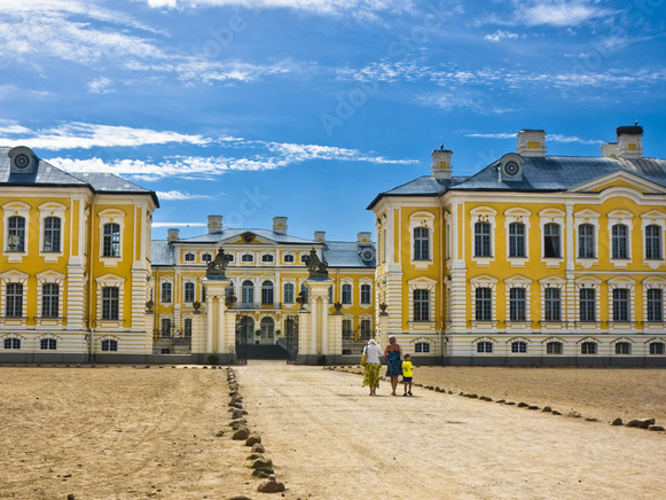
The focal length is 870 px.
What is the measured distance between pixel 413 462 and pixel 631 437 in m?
4.52

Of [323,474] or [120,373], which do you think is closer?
[323,474]

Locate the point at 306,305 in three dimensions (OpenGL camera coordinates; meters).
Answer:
(-1.32, -2.75, -43.29)

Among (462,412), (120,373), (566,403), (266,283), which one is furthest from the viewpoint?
(266,283)

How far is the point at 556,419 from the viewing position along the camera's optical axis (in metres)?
16.1

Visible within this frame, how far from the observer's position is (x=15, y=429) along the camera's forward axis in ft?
43.9

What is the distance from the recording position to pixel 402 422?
15.1m

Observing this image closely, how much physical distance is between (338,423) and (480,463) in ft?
16.0

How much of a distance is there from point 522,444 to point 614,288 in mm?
36119

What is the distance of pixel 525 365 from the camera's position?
146 ft

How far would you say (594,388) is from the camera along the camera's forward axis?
2621 cm

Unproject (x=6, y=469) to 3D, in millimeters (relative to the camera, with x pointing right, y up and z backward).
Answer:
(-3617, -2428, -9624)

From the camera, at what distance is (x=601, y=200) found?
46.0m

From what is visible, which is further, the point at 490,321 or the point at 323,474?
the point at 490,321

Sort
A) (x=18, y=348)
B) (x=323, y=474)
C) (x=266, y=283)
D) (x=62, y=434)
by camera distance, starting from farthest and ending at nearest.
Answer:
(x=266, y=283)
(x=18, y=348)
(x=62, y=434)
(x=323, y=474)

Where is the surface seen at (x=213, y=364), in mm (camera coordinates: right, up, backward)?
(-5675, -5415, -41484)

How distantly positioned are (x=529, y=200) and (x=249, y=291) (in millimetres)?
36698

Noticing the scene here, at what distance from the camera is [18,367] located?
126 feet

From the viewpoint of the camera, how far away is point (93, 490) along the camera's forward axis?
854 centimetres

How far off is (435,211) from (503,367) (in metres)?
9.25

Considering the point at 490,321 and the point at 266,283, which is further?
the point at 266,283

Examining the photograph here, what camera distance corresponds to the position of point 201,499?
8167mm

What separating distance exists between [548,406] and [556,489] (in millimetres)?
9532
